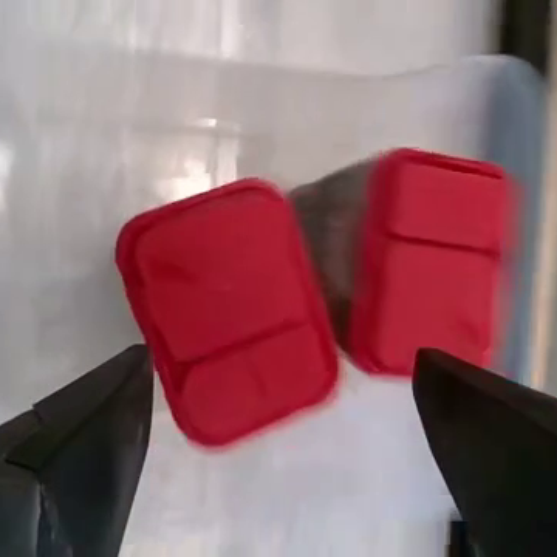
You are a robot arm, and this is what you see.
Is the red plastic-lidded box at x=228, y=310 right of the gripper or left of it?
left
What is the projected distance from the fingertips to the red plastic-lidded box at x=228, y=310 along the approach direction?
about 26 millimetres
